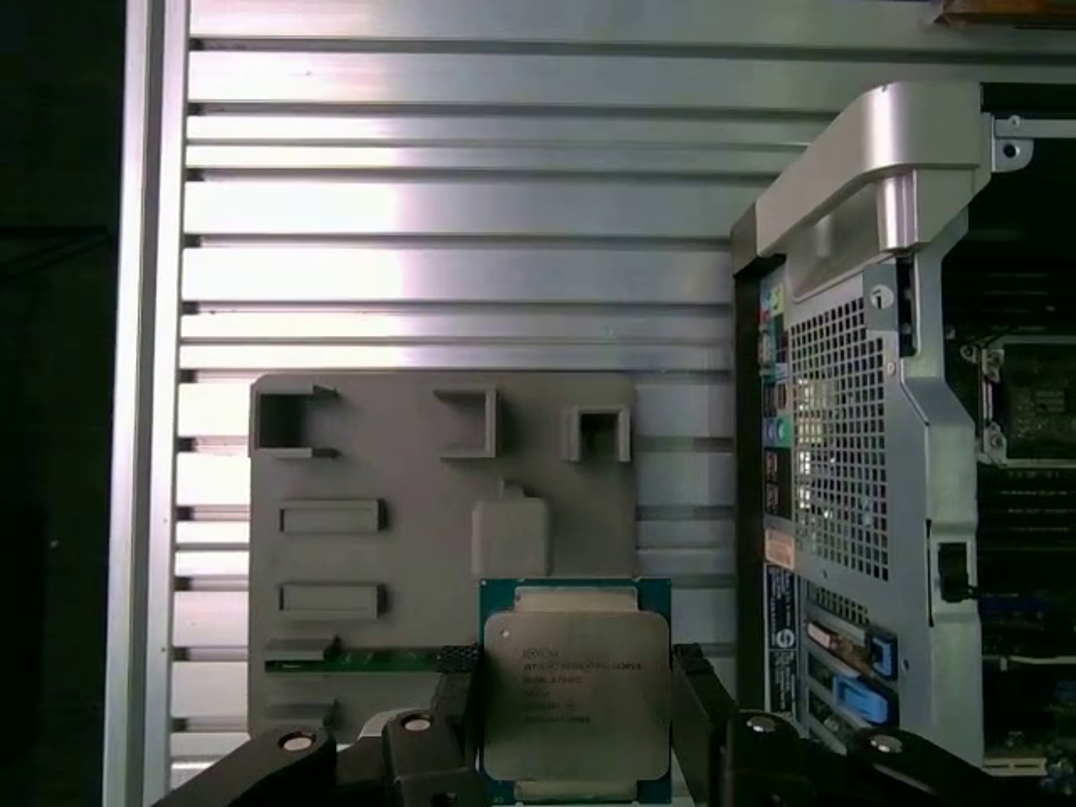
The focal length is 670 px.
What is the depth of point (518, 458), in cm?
38.2
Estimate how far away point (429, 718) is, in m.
0.112
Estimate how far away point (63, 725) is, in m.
1.185
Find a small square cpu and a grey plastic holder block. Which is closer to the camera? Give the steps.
Small square cpu: pixel (577, 673), depth: about 15.0 cm
Grey plastic holder block: pixel (434, 483), depth: about 38.0 cm
Depths: 15.0 < 38.0
Closer to the camera: small square cpu
